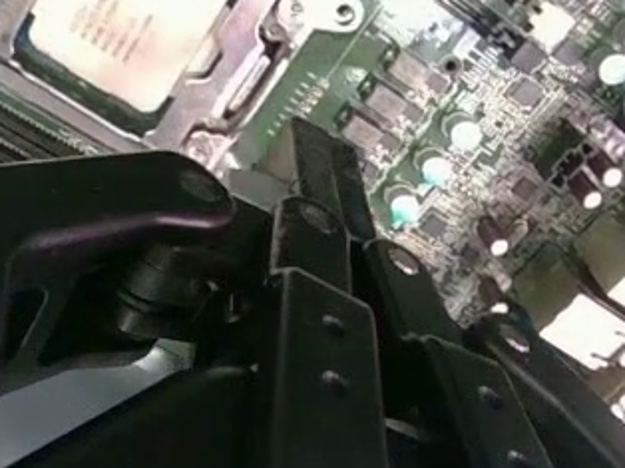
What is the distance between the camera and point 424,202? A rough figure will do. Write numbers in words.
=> two hundred thirty-five millimetres
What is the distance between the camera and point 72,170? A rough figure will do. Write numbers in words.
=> ninety-eight millimetres
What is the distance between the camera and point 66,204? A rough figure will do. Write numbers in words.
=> ninety-two millimetres
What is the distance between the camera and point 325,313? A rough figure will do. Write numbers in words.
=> ninety-five millimetres
